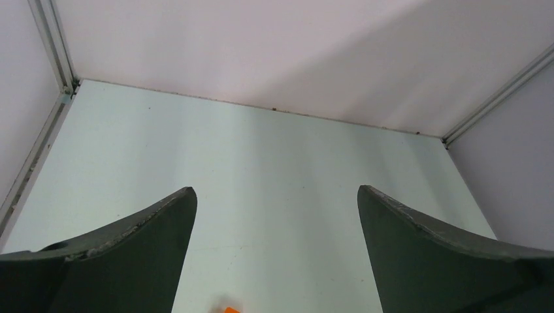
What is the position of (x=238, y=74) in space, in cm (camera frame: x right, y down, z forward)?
(-10.3, -21.0, 70.9)

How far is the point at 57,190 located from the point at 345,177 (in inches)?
24.26

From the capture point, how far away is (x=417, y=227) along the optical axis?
0.288 feet

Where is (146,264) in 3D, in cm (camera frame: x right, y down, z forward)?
(-4.5, 3.7, 9.5)

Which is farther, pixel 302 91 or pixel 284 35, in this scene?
pixel 302 91

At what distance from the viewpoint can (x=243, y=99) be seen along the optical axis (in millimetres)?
774

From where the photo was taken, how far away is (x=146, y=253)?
0.311 ft

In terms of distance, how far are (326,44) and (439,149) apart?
577 millimetres

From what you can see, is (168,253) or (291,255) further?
(291,255)

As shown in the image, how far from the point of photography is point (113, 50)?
0.62 metres

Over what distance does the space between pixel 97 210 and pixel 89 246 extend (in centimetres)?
50.8

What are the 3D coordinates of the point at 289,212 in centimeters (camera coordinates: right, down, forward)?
(2.4, 12.4, 62.0)

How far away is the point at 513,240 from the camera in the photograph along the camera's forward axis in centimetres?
81.6

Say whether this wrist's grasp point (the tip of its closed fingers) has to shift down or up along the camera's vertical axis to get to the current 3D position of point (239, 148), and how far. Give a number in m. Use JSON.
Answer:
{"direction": "up", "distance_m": 0.040}

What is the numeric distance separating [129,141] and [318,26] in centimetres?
48.9

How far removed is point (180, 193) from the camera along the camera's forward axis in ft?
0.43

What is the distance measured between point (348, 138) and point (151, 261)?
78.7 cm

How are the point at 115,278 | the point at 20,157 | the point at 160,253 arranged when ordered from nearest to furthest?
the point at 115,278
the point at 160,253
the point at 20,157

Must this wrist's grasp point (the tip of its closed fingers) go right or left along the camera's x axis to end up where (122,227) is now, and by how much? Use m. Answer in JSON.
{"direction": "left", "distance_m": 0.048}

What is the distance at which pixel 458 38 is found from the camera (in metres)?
0.70

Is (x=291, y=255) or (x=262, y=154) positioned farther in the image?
(x=262, y=154)

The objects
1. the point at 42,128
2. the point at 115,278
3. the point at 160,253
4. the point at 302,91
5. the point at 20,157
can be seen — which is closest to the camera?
the point at 115,278

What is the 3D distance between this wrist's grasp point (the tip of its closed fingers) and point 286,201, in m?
0.49

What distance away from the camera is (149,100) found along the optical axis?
2.228 ft

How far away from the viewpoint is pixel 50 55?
0.58 m

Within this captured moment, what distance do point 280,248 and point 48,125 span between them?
1.777ft

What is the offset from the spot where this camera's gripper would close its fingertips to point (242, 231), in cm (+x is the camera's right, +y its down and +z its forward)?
(-7.2, 12.9, 41.0)
